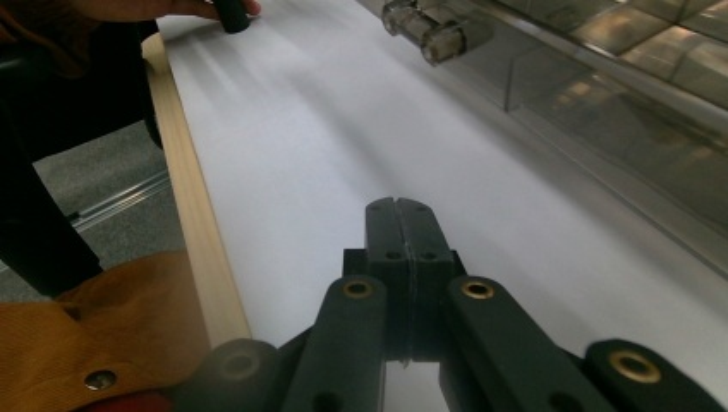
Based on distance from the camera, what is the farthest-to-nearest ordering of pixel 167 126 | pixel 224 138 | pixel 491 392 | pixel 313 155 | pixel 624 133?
pixel 167 126 > pixel 224 138 > pixel 313 155 > pixel 624 133 > pixel 491 392

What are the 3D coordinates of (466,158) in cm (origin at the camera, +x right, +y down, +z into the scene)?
(5.3, -2.4, 19.4)

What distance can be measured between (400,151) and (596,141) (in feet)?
0.312

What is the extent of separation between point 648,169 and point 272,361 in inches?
6.95

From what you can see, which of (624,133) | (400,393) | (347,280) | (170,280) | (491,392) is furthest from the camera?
(170,280)

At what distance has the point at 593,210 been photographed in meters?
0.163

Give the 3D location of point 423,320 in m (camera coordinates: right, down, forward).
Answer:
(0.012, 0.024, 0.077)

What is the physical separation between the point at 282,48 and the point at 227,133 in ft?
0.334

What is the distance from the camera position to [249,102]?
0.260 meters

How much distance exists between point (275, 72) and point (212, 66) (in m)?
0.064

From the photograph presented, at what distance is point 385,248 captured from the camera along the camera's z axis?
0.269 ft

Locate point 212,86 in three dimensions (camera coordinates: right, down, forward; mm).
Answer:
(-115, -90, 282)

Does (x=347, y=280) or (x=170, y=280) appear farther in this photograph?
(x=170, y=280)

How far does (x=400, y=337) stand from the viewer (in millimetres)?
77

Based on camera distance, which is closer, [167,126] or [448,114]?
[448,114]

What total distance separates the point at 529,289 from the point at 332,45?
0.231 meters

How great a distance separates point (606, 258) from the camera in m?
0.149

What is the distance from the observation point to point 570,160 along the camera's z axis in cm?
18.2

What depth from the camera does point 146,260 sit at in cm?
37.2

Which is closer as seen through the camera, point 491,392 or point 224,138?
point 491,392

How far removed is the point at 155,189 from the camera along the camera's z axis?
1.289 m

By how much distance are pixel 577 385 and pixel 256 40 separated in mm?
338

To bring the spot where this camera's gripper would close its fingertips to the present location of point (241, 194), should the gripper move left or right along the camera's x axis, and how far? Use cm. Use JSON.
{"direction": "left", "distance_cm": 7.6}

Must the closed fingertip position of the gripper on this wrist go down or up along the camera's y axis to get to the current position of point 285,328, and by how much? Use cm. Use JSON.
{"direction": "down", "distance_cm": 4.4}

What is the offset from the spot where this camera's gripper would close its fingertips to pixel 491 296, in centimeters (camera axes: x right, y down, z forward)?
(1.4, 1.0, -4.6)

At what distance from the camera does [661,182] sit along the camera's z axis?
157 millimetres

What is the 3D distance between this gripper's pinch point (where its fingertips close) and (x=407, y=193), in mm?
76
